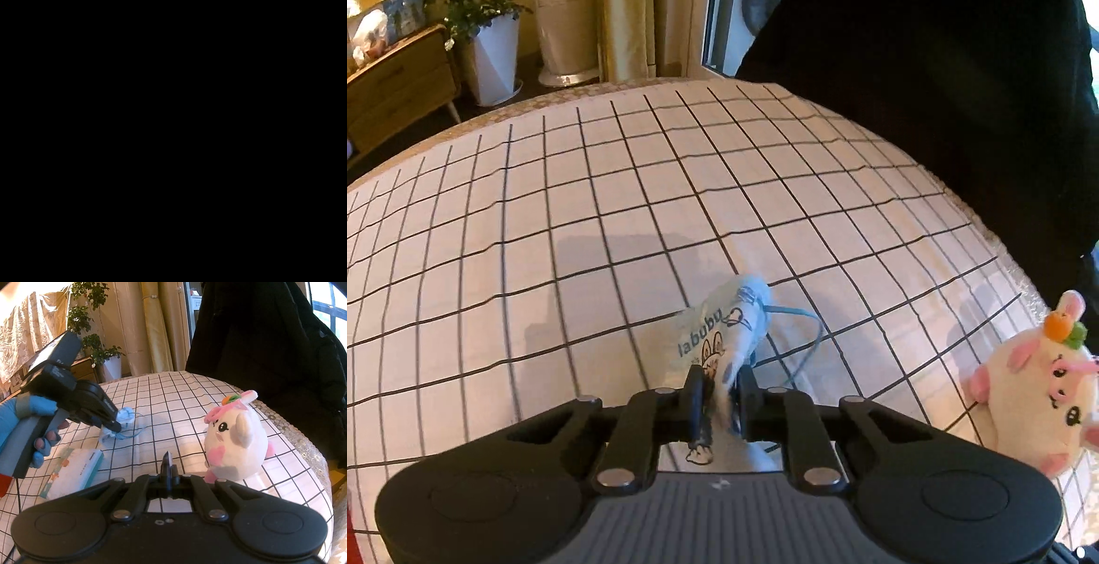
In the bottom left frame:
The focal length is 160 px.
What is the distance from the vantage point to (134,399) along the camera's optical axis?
17.51 inches

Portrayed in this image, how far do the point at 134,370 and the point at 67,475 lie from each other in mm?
1710

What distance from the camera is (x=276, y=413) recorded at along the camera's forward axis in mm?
321

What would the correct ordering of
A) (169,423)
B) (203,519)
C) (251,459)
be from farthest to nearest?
(169,423) > (251,459) > (203,519)

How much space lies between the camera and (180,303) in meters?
1.172

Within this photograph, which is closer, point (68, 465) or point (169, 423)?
point (68, 465)

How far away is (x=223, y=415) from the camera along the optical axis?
186mm

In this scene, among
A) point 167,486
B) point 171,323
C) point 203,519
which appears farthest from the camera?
point 171,323

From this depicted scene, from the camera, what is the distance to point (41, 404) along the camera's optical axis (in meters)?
0.127

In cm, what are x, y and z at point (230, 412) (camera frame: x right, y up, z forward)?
(7.1, 2.1, 18.2)

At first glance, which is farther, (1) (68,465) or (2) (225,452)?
(1) (68,465)

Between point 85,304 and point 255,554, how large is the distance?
2069 mm

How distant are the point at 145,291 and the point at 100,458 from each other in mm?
1618

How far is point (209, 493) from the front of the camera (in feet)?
0.239

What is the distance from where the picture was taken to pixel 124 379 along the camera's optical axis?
61.2 centimetres

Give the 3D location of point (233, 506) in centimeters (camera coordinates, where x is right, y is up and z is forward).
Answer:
(2.8, -3.4, 6.3)

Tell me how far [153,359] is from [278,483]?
1587mm

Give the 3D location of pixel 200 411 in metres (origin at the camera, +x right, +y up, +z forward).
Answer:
(0.066, 0.042, 0.355)

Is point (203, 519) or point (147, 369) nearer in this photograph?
point (203, 519)

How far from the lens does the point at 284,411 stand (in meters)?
0.345

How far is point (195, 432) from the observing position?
0.300 m

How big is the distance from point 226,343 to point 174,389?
0.276 m

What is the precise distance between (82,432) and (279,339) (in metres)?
0.625
